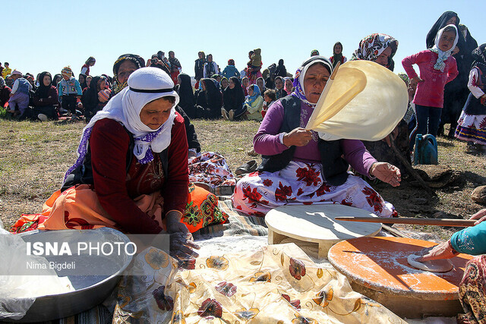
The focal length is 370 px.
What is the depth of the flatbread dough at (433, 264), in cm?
173.1
